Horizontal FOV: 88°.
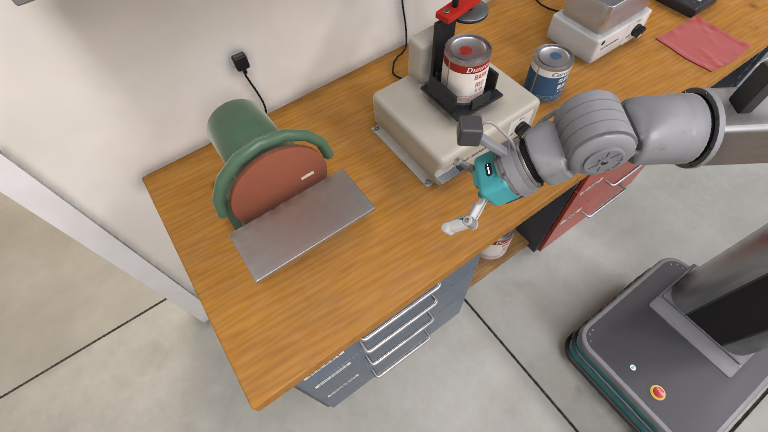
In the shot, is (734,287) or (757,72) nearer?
(757,72)

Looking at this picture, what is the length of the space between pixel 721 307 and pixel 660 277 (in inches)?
9.80

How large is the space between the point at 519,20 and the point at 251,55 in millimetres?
916

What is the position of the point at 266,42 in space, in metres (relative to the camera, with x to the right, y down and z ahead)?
(-0.309, -0.457, 1.052)

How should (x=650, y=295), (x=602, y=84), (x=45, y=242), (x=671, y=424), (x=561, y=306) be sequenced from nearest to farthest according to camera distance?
(x=602, y=84), (x=671, y=424), (x=650, y=295), (x=561, y=306), (x=45, y=242)

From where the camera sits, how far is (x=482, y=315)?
1769 millimetres

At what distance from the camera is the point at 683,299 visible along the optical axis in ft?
4.651

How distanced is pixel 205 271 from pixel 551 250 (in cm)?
155.6

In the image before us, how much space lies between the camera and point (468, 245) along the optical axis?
0.954m

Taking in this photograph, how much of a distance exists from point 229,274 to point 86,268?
5.019ft

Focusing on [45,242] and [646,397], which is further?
[45,242]

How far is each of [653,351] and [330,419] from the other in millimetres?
1219

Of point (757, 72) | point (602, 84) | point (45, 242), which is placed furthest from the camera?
point (45, 242)

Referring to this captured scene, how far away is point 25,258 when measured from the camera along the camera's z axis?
2.036 metres

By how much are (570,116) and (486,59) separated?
1.782 feet

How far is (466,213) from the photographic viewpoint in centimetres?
99.9

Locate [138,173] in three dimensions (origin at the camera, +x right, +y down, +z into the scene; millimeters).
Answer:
(-676, -117, 1101)

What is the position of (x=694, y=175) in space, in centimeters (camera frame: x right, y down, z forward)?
(162.0, -21.1, 208.6)

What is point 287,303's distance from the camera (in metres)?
0.903

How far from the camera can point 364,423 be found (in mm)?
1575

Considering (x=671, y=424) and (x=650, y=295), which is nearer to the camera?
(x=671, y=424)

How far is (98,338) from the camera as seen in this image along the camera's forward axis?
5.928ft

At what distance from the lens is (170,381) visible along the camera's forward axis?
5.555ft
